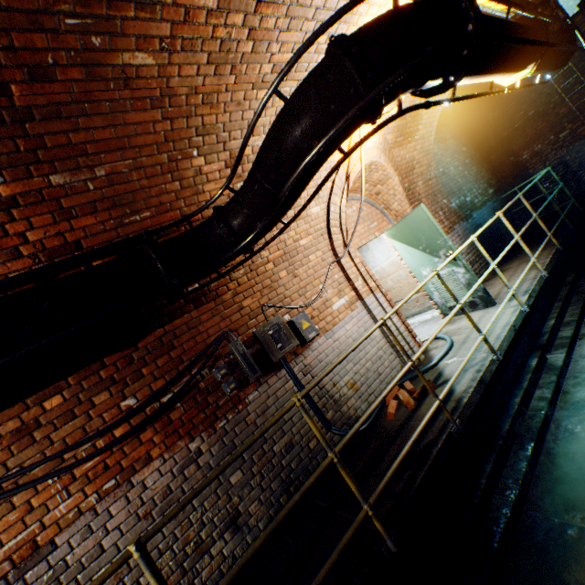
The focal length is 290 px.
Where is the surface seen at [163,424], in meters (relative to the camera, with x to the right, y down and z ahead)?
(-1.33, 1.36, 3.01)

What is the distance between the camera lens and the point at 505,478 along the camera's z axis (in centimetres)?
304

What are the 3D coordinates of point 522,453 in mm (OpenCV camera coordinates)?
(2498, 1753, 3178)

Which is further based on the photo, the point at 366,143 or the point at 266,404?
the point at 366,143

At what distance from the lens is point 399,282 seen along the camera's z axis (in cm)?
668

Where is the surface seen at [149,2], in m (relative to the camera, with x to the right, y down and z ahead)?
(-0.83, -1.69, 1.70)

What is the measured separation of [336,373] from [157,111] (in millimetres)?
3609

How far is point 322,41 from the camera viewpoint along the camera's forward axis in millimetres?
2756

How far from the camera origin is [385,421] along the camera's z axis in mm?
3727

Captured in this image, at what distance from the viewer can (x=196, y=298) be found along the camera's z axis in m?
3.43

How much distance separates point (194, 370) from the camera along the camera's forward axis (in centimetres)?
330

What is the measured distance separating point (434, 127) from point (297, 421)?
6.63 metres

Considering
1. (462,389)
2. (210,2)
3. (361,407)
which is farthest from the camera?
(361,407)

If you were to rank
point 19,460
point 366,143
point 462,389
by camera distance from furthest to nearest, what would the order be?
point 366,143 > point 462,389 > point 19,460

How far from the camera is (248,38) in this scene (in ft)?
7.47

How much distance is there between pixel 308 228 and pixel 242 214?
200 centimetres

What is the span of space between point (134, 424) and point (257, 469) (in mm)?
1397

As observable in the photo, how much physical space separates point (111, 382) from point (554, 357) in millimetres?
5735

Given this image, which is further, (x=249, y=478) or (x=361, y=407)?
(x=361, y=407)

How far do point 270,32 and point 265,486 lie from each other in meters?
4.33

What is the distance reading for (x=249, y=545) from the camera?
299 centimetres

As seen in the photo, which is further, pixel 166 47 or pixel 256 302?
pixel 256 302

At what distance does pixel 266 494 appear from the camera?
322cm
